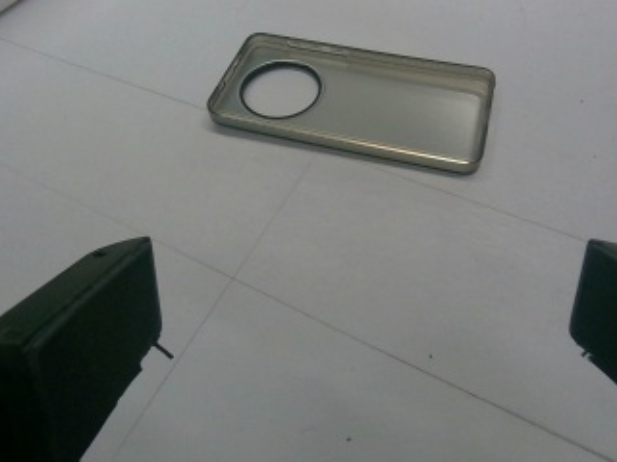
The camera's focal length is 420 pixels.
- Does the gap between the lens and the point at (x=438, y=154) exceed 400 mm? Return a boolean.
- false
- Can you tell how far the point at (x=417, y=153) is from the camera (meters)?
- 0.237 m
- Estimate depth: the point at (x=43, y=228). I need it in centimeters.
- 24.3 cm
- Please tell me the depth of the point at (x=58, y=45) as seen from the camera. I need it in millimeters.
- 332 mm
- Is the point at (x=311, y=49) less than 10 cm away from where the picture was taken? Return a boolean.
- false
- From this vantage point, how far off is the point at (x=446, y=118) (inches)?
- 9.8 in
